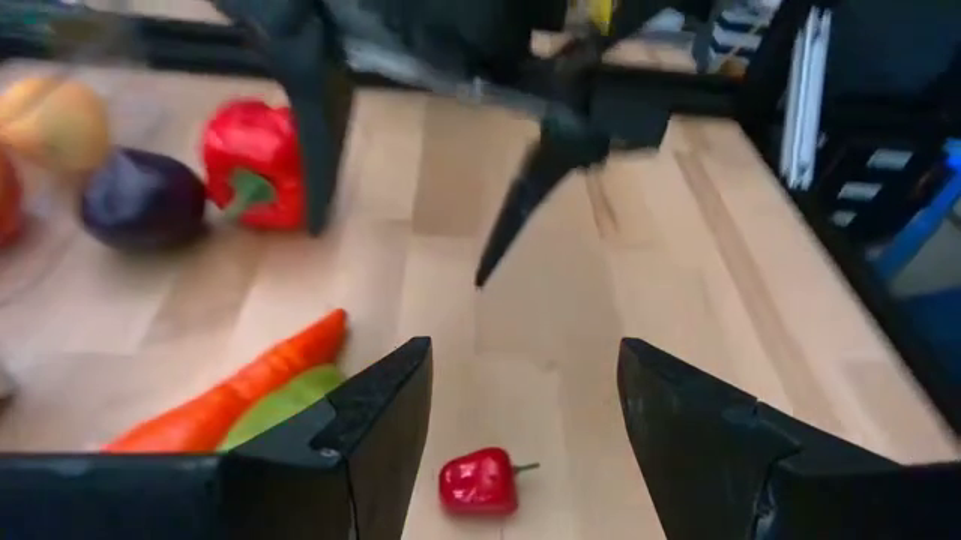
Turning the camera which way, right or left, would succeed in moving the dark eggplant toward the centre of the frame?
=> left
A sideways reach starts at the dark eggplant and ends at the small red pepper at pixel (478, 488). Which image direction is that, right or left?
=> right
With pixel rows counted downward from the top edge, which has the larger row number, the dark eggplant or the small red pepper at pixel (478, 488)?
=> the small red pepper
